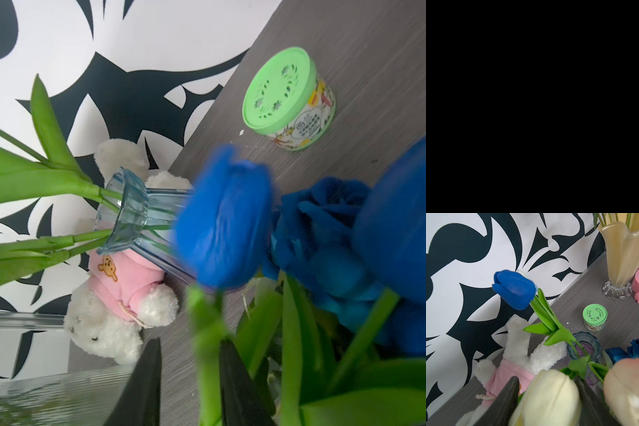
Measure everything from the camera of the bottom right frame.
fingertips to the plush rabbit located at 518,352 along approach axis	7.0 inches.
the plush rabbit located at 518,352 side-to-side offset	Left: 2.7 inches.
